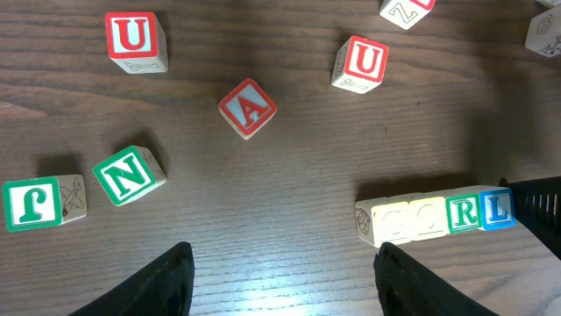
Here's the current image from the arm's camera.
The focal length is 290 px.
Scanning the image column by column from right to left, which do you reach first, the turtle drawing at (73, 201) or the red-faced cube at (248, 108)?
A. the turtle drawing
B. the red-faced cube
B
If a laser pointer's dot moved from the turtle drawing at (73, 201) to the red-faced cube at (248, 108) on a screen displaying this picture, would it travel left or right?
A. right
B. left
A
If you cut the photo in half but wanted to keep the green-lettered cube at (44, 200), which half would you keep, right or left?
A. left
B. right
A
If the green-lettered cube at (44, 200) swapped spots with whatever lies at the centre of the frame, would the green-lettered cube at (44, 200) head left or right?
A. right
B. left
A
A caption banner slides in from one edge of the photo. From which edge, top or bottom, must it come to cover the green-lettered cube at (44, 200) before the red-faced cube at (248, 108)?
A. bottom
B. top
A
